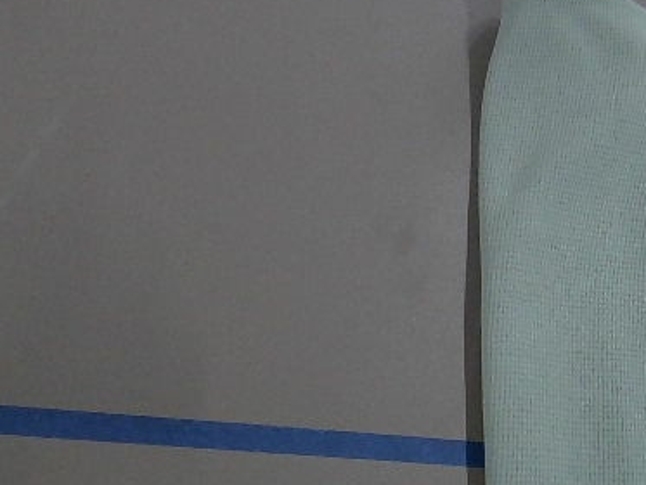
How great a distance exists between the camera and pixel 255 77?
0.35 metres

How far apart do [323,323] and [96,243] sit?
0.298 feet

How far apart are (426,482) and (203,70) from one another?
192 millimetres

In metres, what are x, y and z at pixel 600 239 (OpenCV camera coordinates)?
(0.123, -0.001, 0.352)

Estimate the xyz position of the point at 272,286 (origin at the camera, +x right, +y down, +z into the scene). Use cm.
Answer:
(-2.0, 1.7, 31.7)

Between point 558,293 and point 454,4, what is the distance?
0.491ft

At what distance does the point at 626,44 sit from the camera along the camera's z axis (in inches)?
15.60

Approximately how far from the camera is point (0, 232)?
12.00 inches

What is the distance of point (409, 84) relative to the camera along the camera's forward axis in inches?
14.40

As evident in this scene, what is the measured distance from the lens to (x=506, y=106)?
370 mm

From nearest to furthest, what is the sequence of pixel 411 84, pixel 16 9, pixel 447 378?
pixel 447 378
pixel 16 9
pixel 411 84

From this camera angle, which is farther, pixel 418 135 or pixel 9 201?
pixel 418 135

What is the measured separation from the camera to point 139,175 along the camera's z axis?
0.32 metres

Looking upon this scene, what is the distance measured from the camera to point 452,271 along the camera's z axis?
13.19 inches

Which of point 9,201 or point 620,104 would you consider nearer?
point 9,201

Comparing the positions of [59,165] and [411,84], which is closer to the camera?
[59,165]

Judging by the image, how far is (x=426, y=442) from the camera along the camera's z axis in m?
0.30

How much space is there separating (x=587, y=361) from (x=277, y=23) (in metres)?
0.20

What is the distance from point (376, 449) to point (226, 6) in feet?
0.66

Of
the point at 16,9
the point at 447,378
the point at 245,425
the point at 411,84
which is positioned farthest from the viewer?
the point at 411,84

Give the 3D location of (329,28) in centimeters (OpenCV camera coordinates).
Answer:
(0.3, -9.6, 36.8)

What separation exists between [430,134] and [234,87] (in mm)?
87

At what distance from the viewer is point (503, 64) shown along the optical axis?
0.38 meters
